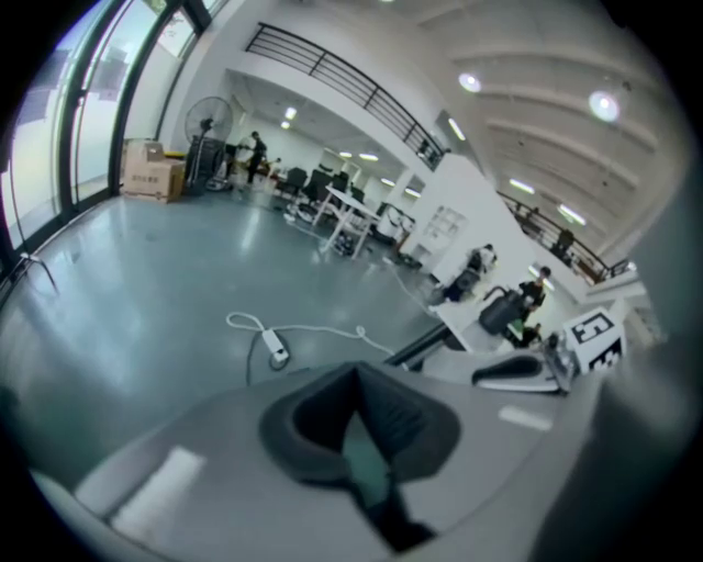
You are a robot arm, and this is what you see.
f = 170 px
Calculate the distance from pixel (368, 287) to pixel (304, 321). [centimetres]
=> About 107 cm
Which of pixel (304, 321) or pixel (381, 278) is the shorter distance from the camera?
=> Pixel (304, 321)
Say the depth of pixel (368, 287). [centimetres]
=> About 204 cm
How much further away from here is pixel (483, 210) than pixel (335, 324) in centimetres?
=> About 208 cm
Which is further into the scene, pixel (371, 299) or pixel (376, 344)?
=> Pixel (371, 299)
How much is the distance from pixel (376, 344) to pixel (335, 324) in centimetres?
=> About 37 cm
